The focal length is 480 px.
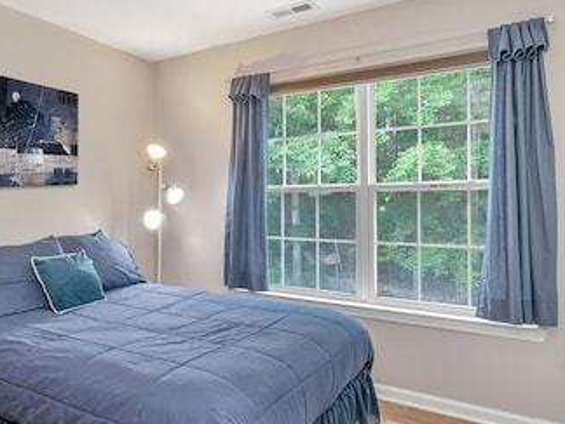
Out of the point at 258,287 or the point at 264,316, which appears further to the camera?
the point at 258,287

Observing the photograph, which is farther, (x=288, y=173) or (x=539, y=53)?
(x=288, y=173)

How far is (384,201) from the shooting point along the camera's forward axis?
3375 mm

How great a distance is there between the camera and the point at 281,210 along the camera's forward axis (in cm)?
372

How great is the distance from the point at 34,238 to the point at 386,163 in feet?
7.86

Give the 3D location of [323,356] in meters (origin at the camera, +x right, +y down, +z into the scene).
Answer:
(0.14, 0.59, 2.11)

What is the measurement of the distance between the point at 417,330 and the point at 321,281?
0.67 meters

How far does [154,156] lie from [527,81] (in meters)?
2.46

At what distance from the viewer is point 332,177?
3.52 meters

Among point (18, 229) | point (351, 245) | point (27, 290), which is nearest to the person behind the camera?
point (27, 290)

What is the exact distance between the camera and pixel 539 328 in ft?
9.72

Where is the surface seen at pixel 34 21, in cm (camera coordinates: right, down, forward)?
(-166, -128, 290)

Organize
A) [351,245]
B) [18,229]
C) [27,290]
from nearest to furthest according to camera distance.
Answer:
1. [27,290]
2. [18,229]
3. [351,245]

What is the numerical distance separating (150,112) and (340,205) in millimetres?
1847

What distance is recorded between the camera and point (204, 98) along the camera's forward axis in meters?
3.88

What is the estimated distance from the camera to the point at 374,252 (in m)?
3.42

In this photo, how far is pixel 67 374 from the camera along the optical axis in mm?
1678

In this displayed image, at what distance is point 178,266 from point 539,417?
2528 mm

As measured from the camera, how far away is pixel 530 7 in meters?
2.93

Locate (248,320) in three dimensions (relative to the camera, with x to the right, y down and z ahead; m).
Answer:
(-0.18, 0.51, 2.36)

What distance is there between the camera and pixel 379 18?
3.26 m

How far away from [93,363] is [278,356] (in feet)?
2.30

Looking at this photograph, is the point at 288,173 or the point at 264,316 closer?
the point at 264,316
